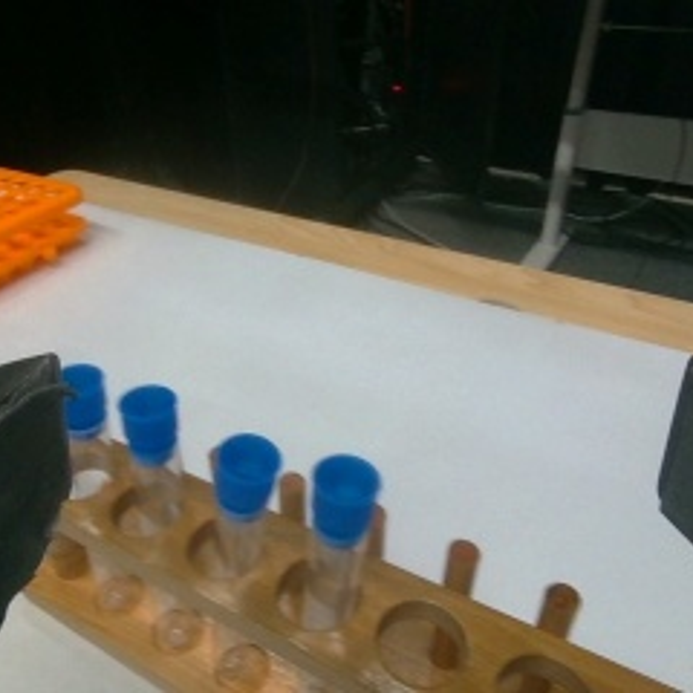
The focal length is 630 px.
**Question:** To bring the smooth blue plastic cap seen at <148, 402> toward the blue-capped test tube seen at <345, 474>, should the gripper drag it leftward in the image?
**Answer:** no

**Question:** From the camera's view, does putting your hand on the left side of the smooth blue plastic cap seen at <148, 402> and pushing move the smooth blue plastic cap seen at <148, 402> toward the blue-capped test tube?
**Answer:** yes

